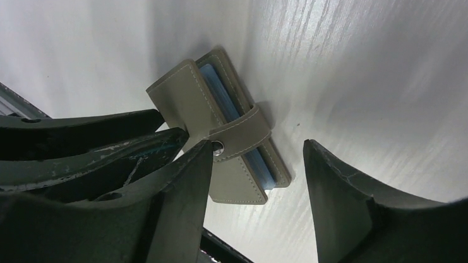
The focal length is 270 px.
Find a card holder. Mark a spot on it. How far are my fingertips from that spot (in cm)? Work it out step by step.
Where the fingertips would meet: at (257, 144), depth ≈ 15.0 cm
Card holder: at (184, 99), depth ≈ 17.9 cm
Forward = object depth - fingertip depth = 17.9 - 15.0 = 2.9 cm
Right of the fingertips ≈ -4.8 cm
Down from the fingertips ≈ -2.6 cm
Distance = √(forward² + right² + down²) = √(2.9² + (-4.8)² + (-2.6)²) = 6.2 cm
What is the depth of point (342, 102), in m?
0.145
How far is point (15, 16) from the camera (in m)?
0.294
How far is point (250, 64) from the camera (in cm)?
16.4
